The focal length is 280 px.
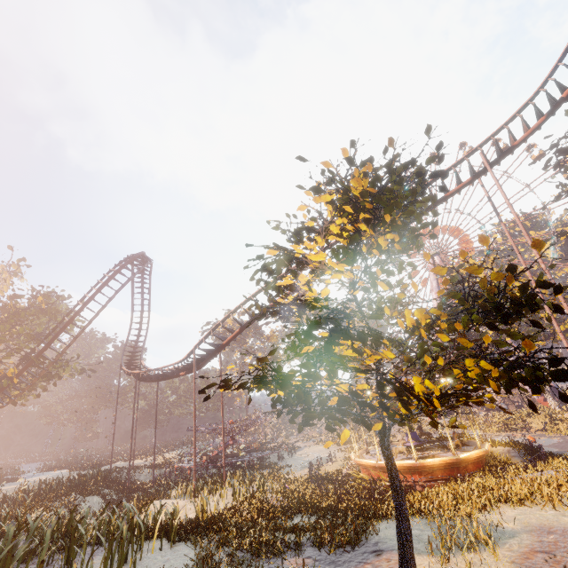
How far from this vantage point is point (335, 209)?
199 inches

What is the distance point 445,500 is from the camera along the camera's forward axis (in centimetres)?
906

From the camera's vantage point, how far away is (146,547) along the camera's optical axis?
327 inches

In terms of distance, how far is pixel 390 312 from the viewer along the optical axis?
3.39m

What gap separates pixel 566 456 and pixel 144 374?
32.3 meters

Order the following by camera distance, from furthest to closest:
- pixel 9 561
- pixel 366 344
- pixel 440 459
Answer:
1. pixel 440 459
2. pixel 9 561
3. pixel 366 344

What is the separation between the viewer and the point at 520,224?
587 inches

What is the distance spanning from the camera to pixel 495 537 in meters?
6.55

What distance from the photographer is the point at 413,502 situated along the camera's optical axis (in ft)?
29.9

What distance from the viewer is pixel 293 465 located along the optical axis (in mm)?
25203

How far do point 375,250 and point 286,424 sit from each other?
59362mm

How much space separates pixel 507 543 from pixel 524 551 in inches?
16.4

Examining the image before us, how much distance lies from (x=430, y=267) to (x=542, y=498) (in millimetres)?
49151

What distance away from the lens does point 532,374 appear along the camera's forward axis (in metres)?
4.05

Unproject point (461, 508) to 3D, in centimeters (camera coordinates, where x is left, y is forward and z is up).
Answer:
(-485, 775, -614)

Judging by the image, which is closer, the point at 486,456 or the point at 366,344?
the point at 366,344

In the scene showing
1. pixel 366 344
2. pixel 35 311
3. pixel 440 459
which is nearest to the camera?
pixel 366 344

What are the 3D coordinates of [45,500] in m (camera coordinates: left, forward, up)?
(14.76, 17.59, -13.39)

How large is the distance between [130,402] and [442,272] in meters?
88.2

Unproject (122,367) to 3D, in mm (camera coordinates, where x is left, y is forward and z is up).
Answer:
(17938, 31453, -9289)

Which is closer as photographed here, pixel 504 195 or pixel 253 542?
pixel 253 542

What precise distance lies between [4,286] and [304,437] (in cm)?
4195

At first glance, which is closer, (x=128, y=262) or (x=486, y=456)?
(x=486, y=456)
